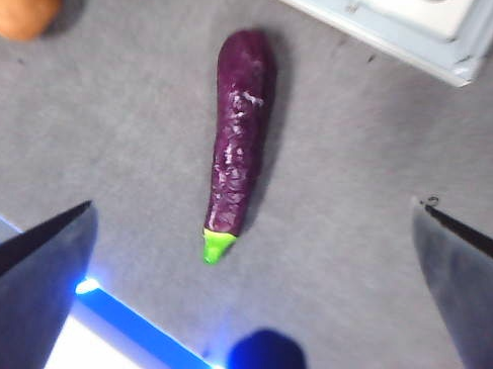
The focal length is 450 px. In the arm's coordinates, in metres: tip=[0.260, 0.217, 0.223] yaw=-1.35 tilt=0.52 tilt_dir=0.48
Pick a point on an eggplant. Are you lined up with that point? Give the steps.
Eggplant: pixel (246, 70)
Where the gripper would land: (301, 202)
Offset right in the image ≈ -0.036 m
Offset up in the image ≈ 0.091 m
Image right, in the arm's axes = (cos(yaw), sin(yaw)) = (cos(-1.35), sin(-1.35)) = (0.219, -0.976)
Image up, in the arm's axes = (-sin(yaw), cos(yaw)) = (0.976, 0.219)
Move = offset right × image right + offset up × image up = -0.036 × (0.219, -0.976) + 0.091 × (0.976, 0.219) = (0.081, 0.055) m
Goal = tip + move = (0.260, 0.217) + (0.081, 0.055) = (0.341, 0.272) m
Distance to move = √(0.081² + 0.055²) = 0.098 m
Lined up (within 0.02 m)? 0.098 ≥ 0.02, so no
